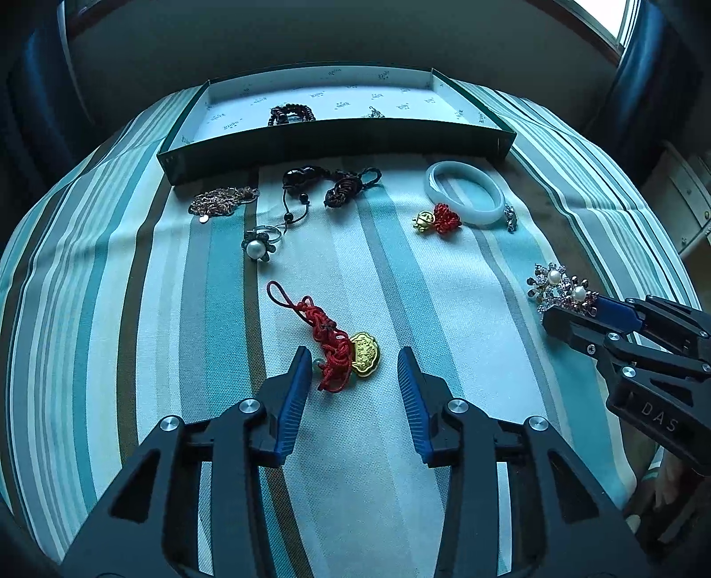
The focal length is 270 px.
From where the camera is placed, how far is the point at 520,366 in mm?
130

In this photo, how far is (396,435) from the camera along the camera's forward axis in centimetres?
11.2

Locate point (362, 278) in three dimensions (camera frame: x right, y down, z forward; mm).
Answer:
(4, -5, 152)

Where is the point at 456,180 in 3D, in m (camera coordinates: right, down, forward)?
(0.085, -0.090, 0.207)

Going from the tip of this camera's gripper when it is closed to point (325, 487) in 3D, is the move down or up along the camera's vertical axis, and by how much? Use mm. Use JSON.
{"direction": "down", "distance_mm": 54}

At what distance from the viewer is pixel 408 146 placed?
0.211 metres

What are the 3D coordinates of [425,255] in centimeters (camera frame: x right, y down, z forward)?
(4.3, -2.0, 16.3)

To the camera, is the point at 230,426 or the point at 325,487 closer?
the point at 230,426

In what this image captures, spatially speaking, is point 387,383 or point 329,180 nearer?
point 387,383

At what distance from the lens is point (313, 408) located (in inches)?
4.55

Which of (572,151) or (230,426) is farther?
(572,151)

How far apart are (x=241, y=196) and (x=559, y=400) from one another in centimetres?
25.1

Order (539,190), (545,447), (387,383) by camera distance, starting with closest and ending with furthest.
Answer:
(545,447)
(387,383)
(539,190)

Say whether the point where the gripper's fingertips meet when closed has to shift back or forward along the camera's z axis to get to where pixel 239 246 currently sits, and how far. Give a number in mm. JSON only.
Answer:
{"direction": "forward", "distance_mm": 27}

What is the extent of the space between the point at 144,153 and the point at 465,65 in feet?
2.617

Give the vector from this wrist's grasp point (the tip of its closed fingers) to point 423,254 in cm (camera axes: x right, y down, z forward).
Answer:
(4.2, -5.5, 3.3)

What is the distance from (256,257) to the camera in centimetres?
14.6

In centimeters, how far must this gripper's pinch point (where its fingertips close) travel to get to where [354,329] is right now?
1.5

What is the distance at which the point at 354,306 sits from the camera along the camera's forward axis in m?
0.143

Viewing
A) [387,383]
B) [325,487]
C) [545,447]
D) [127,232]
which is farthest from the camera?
[127,232]

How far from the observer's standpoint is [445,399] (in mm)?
84

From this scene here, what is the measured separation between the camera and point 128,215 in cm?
16.8

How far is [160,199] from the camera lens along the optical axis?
0.583 feet

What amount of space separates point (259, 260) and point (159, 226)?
0.093 m

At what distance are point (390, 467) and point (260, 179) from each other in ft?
0.675

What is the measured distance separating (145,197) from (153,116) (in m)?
0.311

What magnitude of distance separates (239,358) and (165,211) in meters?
0.140
